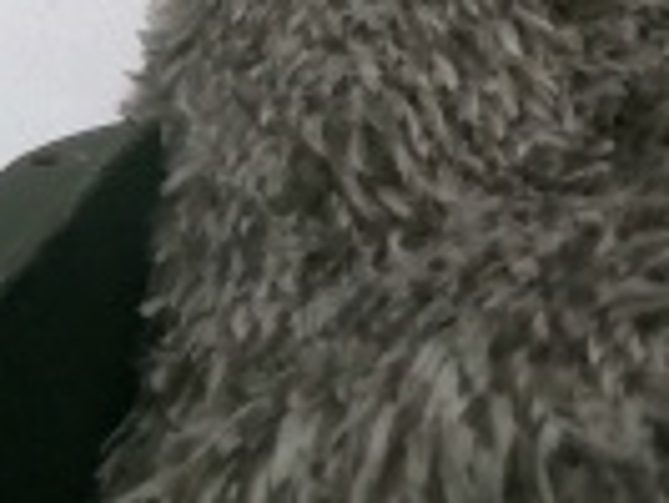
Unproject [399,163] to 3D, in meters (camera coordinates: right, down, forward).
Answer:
(0.005, -0.006, 0.074)

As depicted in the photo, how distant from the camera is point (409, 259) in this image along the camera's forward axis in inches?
2.78

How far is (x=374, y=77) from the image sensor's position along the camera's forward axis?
77 millimetres

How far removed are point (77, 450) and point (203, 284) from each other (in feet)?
0.04

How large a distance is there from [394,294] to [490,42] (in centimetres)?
1.9

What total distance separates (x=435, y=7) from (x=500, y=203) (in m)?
0.02

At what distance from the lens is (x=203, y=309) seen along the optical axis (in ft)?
0.27

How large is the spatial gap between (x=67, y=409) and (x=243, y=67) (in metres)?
0.03

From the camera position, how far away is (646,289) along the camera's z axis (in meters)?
0.06

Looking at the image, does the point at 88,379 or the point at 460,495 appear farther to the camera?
the point at 88,379

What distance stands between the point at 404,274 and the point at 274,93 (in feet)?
0.07

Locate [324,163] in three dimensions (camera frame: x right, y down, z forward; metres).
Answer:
(0.000, -0.006, 0.077)

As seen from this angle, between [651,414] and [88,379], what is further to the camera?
[88,379]

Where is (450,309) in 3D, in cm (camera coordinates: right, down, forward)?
(0.7, 0.3, 6.6)

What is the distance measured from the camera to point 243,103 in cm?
8.5

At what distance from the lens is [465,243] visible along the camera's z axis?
6.9cm

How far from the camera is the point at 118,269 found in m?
0.08

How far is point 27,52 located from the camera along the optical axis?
0.15 metres

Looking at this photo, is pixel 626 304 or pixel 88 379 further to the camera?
pixel 88 379

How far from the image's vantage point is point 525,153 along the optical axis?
7.1 cm

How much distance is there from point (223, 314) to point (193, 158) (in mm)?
15
